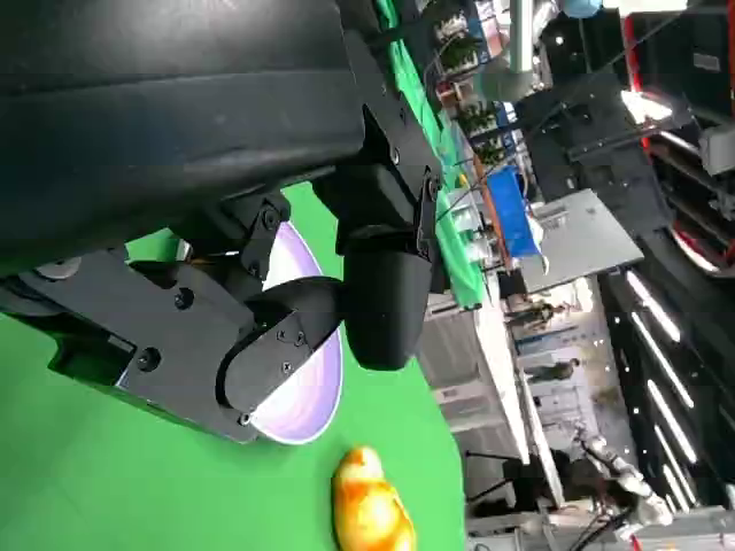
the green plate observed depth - No green plate in this image
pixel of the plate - x=304, y=396
